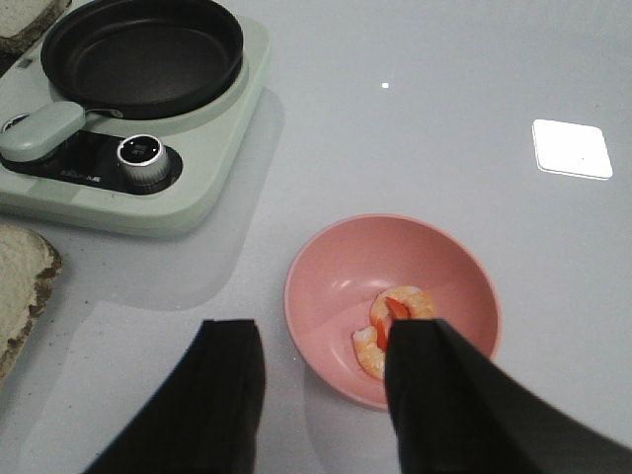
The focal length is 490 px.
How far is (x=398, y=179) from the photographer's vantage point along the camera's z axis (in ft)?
1.442

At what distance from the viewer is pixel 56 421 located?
0.308 m

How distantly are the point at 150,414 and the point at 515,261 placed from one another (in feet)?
1.195

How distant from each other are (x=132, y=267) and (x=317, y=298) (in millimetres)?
147

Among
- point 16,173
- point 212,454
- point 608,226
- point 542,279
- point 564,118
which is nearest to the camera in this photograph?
point 212,454

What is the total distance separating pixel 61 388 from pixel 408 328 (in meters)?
0.293

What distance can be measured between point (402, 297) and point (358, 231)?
58mm

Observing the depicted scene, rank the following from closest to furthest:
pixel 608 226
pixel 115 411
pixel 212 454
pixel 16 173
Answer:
pixel 212 454 < pixel 115 411 < pixel 16 173 < pixel 608 226

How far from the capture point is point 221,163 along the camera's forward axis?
14.51 inches

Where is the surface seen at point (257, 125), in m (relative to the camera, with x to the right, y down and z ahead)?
(-0.054, -0.097, 0.473)

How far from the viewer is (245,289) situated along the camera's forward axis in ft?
1.206

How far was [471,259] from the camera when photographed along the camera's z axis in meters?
0.325

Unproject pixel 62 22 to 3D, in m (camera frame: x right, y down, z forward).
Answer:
(-0.217, -0.177, 0.426)

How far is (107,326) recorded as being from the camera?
13.63 inches

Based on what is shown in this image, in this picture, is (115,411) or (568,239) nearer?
(115,411)

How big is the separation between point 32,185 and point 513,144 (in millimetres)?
413

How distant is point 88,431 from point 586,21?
0.682m

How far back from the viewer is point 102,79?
1.367 ft

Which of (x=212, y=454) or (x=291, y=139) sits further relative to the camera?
(x=291, y=139)

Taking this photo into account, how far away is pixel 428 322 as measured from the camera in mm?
108

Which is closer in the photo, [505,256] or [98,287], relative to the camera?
[98,287]

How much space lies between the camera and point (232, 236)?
0.395 meters

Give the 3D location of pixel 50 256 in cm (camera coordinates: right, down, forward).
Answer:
(-17.7, 2.1, 33.1)
